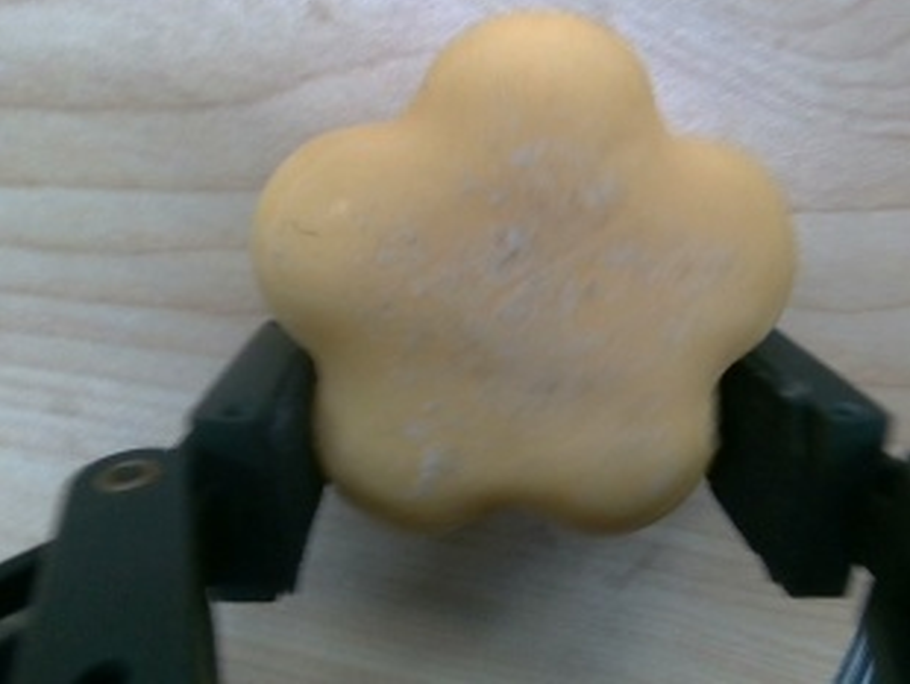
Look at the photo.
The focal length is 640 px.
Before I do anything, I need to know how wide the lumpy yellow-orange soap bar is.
2 inches
